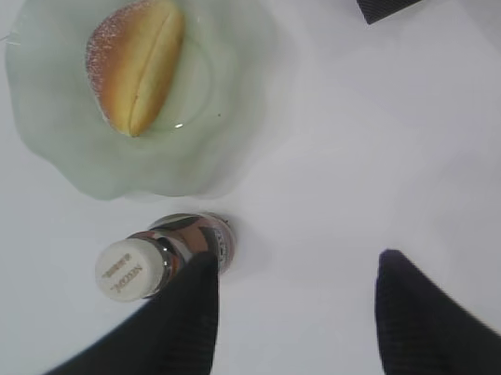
Determine if the end effector, advanced 6 cm along its pointing direction, would still be short of the bottle at pixel x=138, y=264. Return a boolean.
true
By how much, and which way, is the bottle at pixel x=138, y=264 off to the side of the gripper?
8.0 cm to the left
